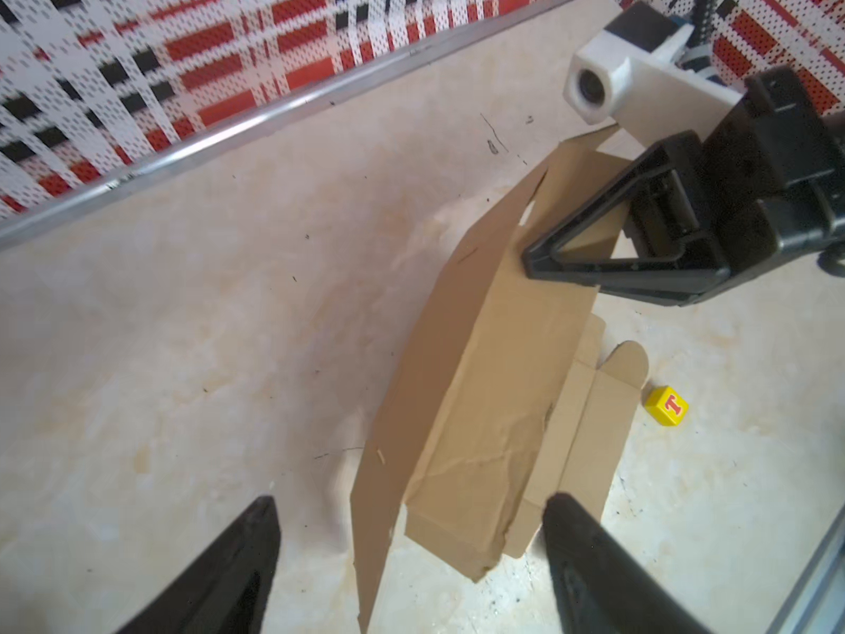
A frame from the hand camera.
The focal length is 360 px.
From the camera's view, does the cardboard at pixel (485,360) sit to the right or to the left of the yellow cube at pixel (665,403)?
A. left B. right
A
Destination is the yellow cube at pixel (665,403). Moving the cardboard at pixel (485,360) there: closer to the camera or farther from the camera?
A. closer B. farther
B
